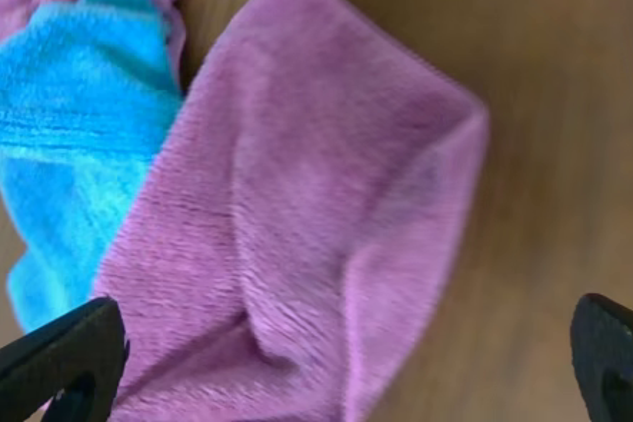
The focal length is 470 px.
To land the fingertips on the blue cloth at (67, 102), translate the gripper 12.3 cm to the left, 1.0 cm up and 12.6 cm forward.
To be in line with the soft orchid-purple microfibre cloth at (275, 271), the fingertips should slide 2.7 cm to the left.
The remaining forward travel before the fingers are even with the soft orchid-purple microfibre cloth at (275, 271) is 8.1 cm.
